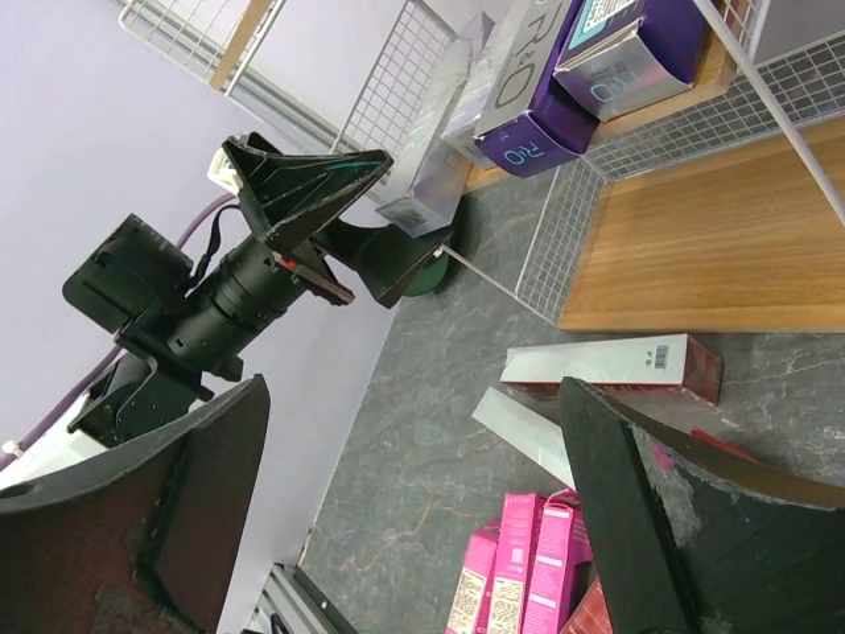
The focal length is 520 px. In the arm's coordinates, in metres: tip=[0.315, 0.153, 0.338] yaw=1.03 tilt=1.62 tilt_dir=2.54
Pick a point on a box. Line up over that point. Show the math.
Box: at (631, 52)
Where the gripper would land: (831, 604)
Error right in the picture ≈ 0.097 m, after correcting for the viewing angle (in raw pixels, the point is left of the landing spot)
Error up in the picture ≈ 0.127 m
Picture right, in the arm's axes = (cos(yaw), sin(yaw)) = (cos(1.03), sin(1.03)) = (0.515, 0.857)
Picture up, in the arm's axes = (-sin(yaw), cos(yaw)) = (-0.857, 0.515)
Move = error right * picture right + error up * picture up = 0.097 * (0.515, 0.857) + 0.127 * (-0.857, 0.515) = (-0.059, 0.149) m
New position = tip + move = (0.315, 0.153) + (-0.059, 0.149) = (0.256, 0.302) m
Length of the move = sqrt((-0.059)^2 + 0.149^2) = 0.160 m
Already lined up (within 0.02 m)? 0.160 >= 0.02, so no
